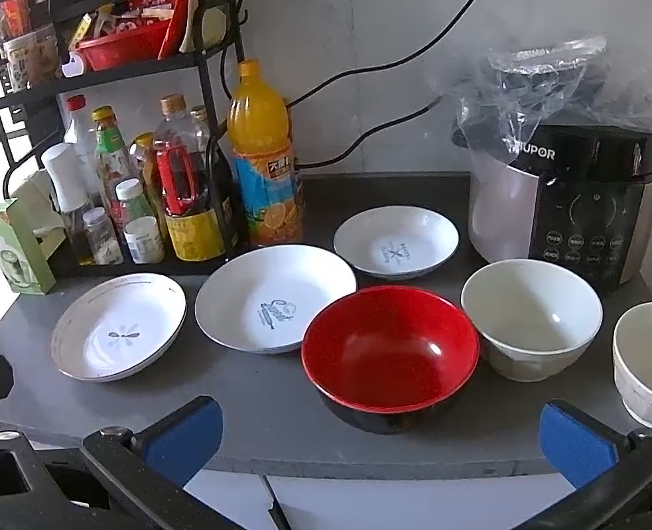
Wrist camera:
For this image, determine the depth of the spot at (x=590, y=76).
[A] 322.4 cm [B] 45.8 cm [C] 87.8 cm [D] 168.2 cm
[B] 45.8 cm
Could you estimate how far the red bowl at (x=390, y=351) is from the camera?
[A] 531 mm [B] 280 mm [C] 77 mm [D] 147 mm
[A] 531 mm
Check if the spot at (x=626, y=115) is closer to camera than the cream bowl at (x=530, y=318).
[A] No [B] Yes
[B] Yes
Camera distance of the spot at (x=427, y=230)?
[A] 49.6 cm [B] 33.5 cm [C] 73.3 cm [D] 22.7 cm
[C] 73.3 cm
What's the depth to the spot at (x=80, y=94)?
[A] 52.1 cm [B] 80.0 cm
[B] 80.0 cm
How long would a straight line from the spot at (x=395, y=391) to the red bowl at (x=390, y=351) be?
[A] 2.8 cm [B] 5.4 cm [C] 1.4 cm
[B] 5.4 cm
